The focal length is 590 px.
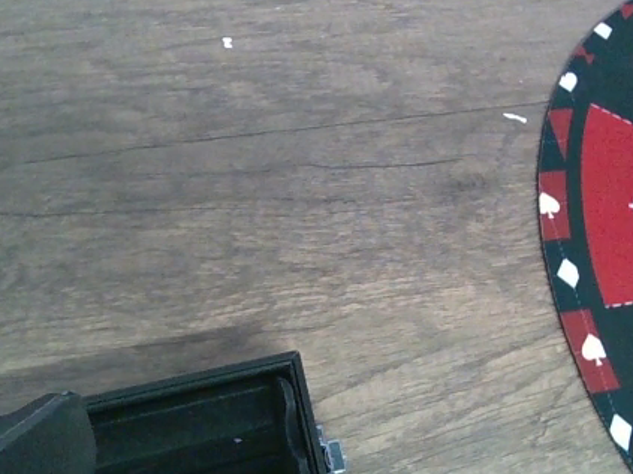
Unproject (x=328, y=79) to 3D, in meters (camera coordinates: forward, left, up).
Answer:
(0.352, -0.007, 0.095)

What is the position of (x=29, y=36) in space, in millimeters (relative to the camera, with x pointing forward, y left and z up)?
(346, 166, 117)

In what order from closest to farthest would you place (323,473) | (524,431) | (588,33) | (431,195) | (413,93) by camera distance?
(323,473) < (524,431) < (431,195) < (413,93) < (588,33)

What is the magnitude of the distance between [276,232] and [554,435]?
6.82 inches

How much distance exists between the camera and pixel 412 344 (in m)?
0.295

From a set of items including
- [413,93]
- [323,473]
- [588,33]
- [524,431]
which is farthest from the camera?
[588,33]

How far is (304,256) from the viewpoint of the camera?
309mm

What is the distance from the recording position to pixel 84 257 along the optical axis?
299 millimetres

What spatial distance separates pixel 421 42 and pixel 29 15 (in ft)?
0.780

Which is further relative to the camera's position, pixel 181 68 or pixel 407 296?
pixel 181 68

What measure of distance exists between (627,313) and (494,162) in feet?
0.366

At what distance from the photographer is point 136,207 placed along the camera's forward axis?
0.312 m

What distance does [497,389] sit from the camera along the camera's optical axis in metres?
0.290

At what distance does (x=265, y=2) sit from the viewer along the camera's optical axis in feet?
1.216

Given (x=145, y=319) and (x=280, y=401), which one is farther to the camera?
(x=145, y=319)

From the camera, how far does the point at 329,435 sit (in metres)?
0.276

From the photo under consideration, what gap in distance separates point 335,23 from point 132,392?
0.823 feet

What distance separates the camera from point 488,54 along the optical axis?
14.58 inches

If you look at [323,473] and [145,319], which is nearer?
[323,473]

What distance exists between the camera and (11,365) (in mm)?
278

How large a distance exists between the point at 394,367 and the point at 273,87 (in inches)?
6.89

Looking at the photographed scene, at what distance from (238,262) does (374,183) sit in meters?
0.087

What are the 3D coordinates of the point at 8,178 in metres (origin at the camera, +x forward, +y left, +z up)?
(0.312, 0.159, 0.030)
